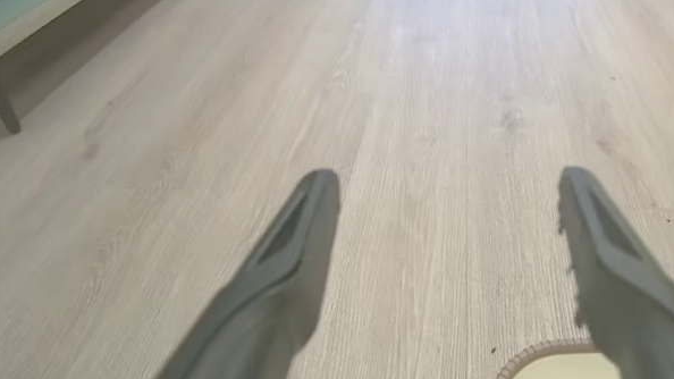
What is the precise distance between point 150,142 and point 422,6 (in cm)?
76.6

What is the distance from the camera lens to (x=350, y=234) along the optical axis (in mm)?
821

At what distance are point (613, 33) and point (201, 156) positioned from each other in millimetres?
971

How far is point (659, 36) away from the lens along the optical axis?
3.934 ft

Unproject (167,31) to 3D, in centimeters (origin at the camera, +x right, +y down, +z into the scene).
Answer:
(-39.7, -37.7, 138.7)

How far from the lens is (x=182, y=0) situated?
1.528m

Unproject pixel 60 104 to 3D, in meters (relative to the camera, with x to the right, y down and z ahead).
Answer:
(-0.516, -0.166, 1.169)

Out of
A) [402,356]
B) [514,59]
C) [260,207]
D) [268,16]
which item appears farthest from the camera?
[268,16]

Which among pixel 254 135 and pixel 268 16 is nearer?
pixel 254 135

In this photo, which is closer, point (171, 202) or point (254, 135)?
point (171, 202)

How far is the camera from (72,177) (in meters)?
0.993

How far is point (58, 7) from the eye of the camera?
1099 millimetres

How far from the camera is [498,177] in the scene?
87.5 centimetres

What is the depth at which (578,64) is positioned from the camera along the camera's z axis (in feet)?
3.699

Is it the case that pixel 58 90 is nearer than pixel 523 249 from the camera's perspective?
No

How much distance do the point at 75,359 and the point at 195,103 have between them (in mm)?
532

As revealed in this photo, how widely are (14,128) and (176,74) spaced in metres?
0.292

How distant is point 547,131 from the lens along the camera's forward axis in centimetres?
95.7

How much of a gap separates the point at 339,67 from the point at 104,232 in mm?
550

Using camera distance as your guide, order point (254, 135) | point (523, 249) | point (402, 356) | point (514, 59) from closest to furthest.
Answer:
point (402, 356), point (523, 249), point (254, 135), point (514, 59)

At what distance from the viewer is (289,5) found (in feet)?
4.809

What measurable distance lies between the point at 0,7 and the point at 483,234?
3.014 feet

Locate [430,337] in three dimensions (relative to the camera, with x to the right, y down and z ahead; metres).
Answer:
(0.111, 0.176, 0.678)
